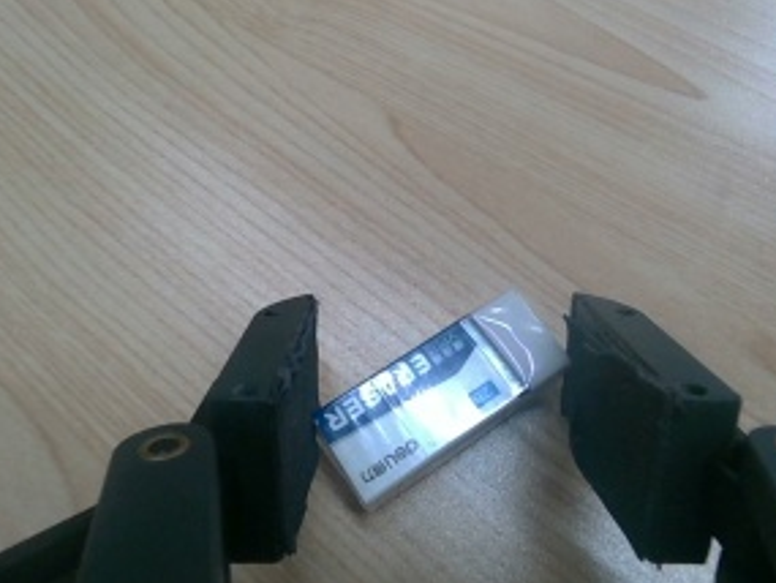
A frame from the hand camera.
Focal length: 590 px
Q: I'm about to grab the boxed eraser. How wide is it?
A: 16 millimetres
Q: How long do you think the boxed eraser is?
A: 39 millimetres
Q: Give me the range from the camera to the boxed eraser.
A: 89 millimetres
